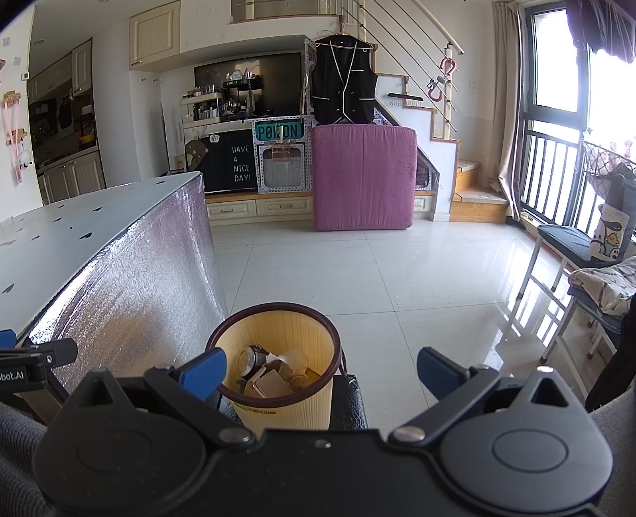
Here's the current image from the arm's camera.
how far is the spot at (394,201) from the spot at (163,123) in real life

2.22 m

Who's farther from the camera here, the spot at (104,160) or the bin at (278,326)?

the spot at (104,160)

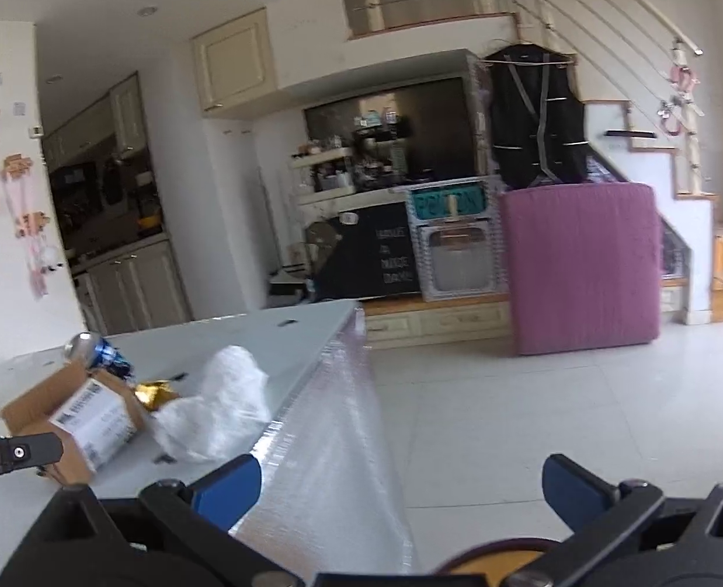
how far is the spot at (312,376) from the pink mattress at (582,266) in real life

1.65 m

